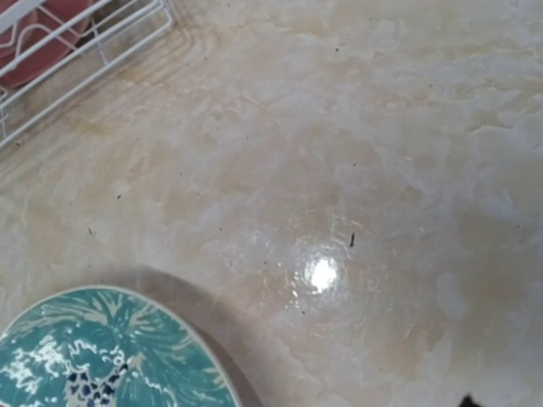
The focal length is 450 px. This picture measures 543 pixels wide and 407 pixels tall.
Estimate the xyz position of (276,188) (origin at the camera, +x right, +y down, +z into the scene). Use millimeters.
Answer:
(3, -9, 275)

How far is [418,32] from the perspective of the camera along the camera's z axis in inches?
11.29

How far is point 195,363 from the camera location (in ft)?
0.747

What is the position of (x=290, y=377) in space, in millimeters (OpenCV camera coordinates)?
(11, 95, 233)

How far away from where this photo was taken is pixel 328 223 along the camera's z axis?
0.847ft

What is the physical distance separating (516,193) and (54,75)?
0.385m

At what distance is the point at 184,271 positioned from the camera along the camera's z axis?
273 millimetres

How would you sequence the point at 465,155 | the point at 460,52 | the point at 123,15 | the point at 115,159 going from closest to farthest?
the point at 465,155 → the point at 460,52 → the point at 115,159 → the point at 123,15

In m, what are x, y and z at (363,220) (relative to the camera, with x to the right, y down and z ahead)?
(0.053, 0.010, 0.253)

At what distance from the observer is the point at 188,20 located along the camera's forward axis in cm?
35.2

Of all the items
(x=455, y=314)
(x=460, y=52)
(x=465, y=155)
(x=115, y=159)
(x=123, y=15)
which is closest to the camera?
(x=455, y=314)

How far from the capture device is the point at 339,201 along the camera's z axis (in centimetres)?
26.1

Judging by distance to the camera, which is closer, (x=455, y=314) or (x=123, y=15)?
(x=455, y=314)

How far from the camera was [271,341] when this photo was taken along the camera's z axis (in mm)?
243

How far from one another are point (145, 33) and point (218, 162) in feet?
0.511

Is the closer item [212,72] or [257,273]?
[257,273]

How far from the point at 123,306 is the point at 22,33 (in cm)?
21.8

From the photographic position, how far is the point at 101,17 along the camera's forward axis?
0.388 m

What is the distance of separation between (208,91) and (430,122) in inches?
6.19

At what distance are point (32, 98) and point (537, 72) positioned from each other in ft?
1.343

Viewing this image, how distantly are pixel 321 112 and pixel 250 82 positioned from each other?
0.060 meters

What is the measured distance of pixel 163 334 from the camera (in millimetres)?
239

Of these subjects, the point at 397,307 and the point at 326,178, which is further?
the point at 326,178
